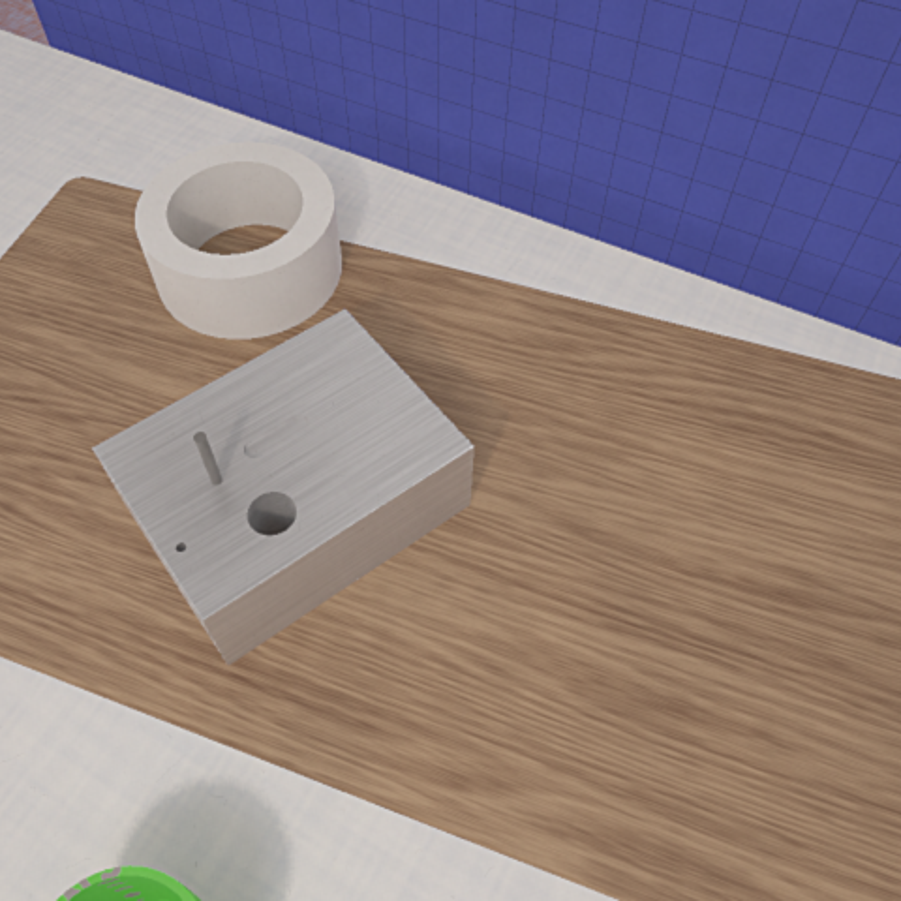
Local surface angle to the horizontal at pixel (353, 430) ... 0 degrees
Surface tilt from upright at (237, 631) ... 0 degrees
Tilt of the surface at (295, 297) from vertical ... 0 degrees
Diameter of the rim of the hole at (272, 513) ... 2cm
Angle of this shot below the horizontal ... 57 degrees
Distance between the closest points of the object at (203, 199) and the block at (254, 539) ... 5cm
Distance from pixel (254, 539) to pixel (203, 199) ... 25cm
